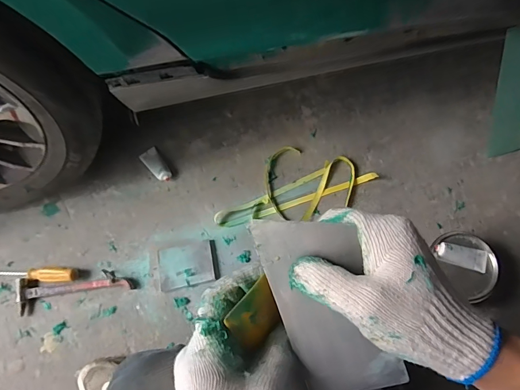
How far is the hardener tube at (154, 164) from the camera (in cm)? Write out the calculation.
Edges: (147, 150), (168, 181)
Actual size ≈ 9.4 cm
Size in pixels = √((168 − 147)² + (181 − 150)²) = 37 px
Focal length ≈ 370 px
Depth = focal length × actual size ÷ size in pixels = 370 × 9.4 ÷ 37 = 94.0 cm
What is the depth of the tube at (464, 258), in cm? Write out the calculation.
Edges: (434, 247), (487, 263)
Actual size ≈ 11.4 cm
Size in pixels = √((487 − 434)² + (263 − 247)²) = 55 px
Depth = focal length × actual size ÷ size in pixels = 370 × 11.4 ÷ 55 = 76.7 cm
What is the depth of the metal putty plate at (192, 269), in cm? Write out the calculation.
Edges: (158, 271), (216, 259)
Actual size ≈ 13.5 cm
Size in pixels = √((216 − 158)² + (271 − 259)²) = 59 px
Depth = focal length × actual size ÷ size in pixels = 370 × 13.5 ÷ 59 = 84.7 cm
